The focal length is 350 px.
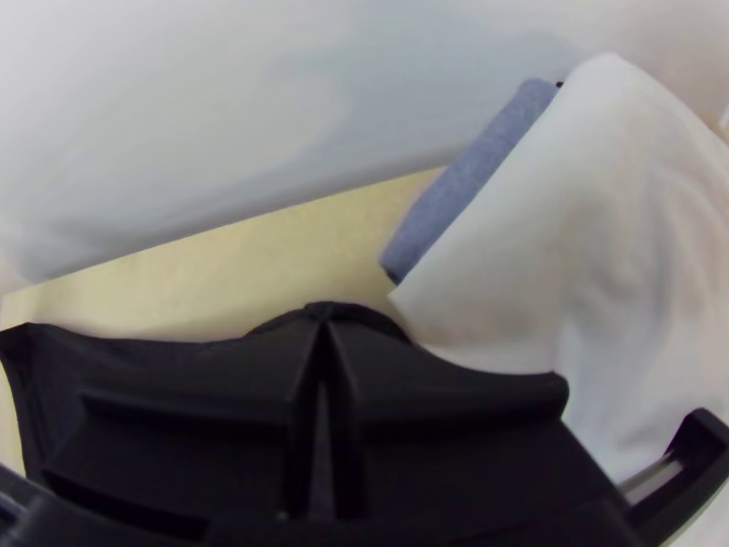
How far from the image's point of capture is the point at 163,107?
237mm

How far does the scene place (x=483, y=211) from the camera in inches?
4.61

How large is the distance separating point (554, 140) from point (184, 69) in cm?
25.3

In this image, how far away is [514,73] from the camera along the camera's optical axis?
0.246 metres

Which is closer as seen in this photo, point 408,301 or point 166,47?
point 408,301

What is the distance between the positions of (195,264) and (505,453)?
0.298 metres

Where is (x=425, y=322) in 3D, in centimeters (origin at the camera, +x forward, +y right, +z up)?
(11.5, 2.1, -1.7)

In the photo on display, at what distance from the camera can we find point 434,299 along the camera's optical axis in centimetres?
11.5

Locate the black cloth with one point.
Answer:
(135, 354)

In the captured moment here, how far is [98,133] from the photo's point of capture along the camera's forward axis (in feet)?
0.789

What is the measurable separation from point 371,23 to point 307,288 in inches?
7.73

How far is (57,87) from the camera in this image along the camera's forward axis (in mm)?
175

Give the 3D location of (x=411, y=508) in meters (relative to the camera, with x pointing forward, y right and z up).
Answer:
(0.031, 0.006, -0.025)

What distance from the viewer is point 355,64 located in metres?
0.232

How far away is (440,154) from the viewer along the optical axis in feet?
1.129

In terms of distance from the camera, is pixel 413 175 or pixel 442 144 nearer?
pixel 413 175

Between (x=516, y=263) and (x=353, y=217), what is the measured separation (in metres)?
0.156

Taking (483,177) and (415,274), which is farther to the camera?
(483,177)
